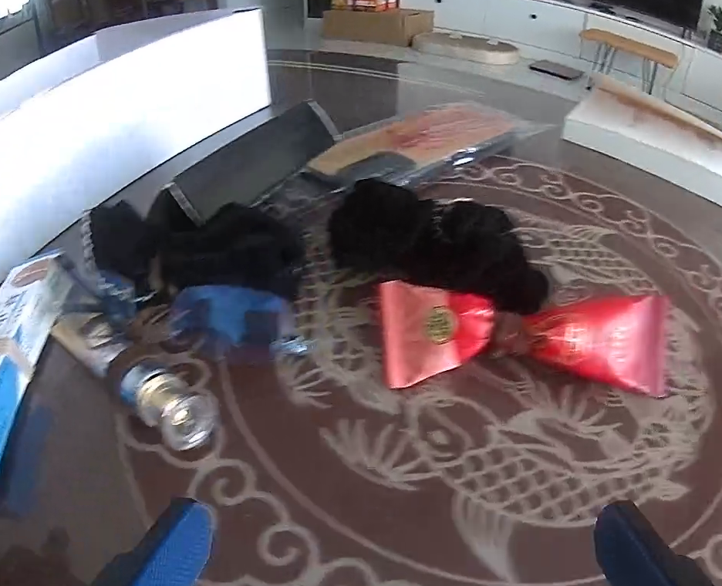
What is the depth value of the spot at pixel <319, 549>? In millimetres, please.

I'd estimate 139 millimetres.

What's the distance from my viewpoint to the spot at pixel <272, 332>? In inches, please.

Maybe 7.2 inches.

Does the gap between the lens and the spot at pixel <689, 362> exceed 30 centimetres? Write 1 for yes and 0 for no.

0

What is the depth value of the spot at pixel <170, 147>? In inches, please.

Maybe 14.2 inches.

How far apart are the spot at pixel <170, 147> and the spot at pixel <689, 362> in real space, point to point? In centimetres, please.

The distance is about 39.0 centimetres.

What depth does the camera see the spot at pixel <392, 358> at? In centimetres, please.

Close to 18.7 centimetres.

